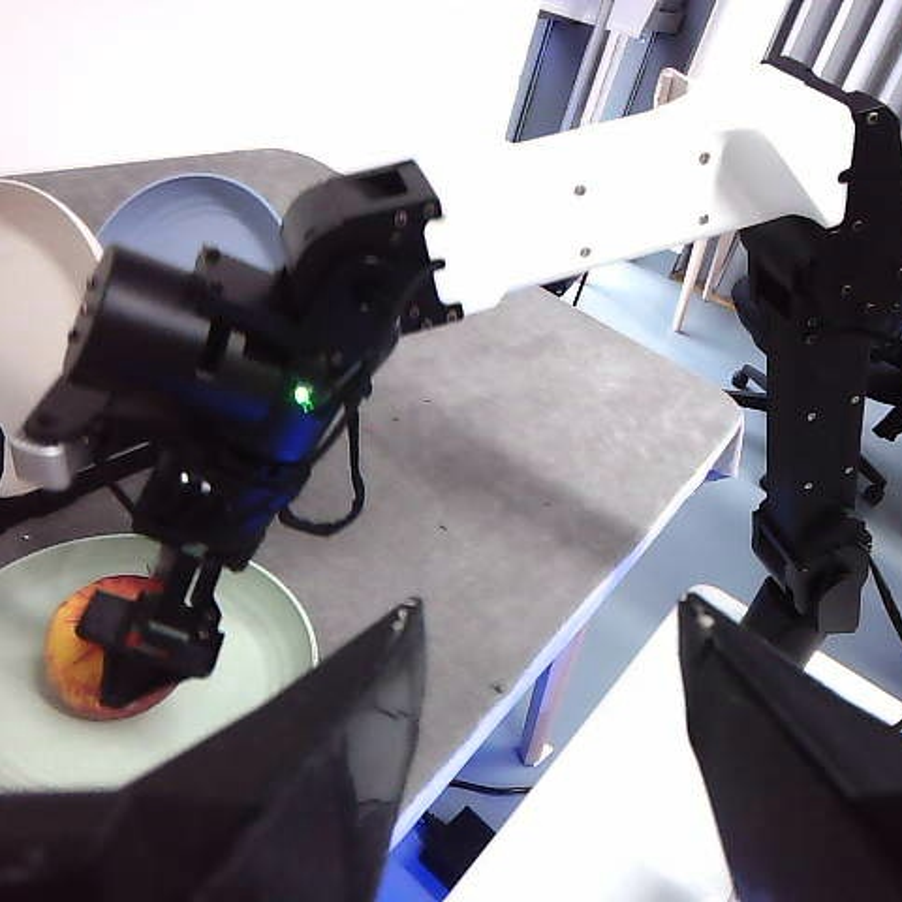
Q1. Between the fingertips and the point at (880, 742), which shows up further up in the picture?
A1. The fingertips are further up in the picture.

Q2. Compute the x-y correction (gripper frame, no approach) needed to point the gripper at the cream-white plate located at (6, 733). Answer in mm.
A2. The gripper should go 288 mm left and 225 mm down.

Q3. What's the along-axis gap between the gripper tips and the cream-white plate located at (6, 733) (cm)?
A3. Close to 25.5 cm.

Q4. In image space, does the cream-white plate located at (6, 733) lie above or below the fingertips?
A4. The cream-white plate located at (6, 733) appears below the fingertips in the shot.

